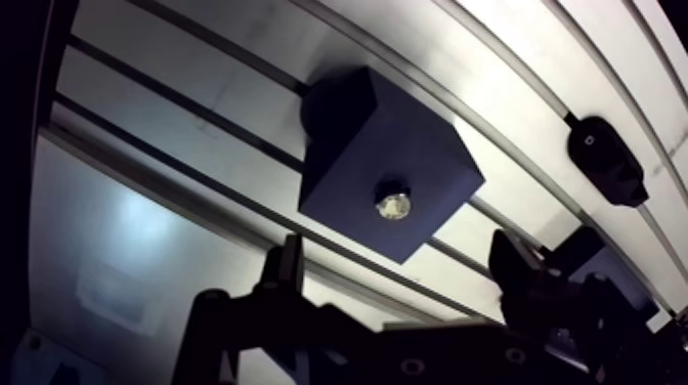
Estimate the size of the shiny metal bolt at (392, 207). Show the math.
Physical size ≈ 1.7 cm
Opposite edges: (379, 214), (409, 200)
Apparent size = √((409 - 379)² + (214 - 200)²) = 33 px
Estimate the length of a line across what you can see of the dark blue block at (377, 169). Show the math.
Physical size ≈ 11.0 cm
Opposite edges: (301, 115), (446, 218)
Apparent size = √((446 - 301)² + (218 - 115)²) = 178 px
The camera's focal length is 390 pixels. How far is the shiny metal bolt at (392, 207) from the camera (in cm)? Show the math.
Depth = focal length × physical size / apparent size = 390 × 1.7 / 33 = 20.1 cm
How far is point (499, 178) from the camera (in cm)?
28.2
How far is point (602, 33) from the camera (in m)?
0.210
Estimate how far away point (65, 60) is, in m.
0.230
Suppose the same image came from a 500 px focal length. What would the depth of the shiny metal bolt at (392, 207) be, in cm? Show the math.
Depth = focal length × physical size / apparent size = 500 × 1.7 / 33 = 25.8 cm
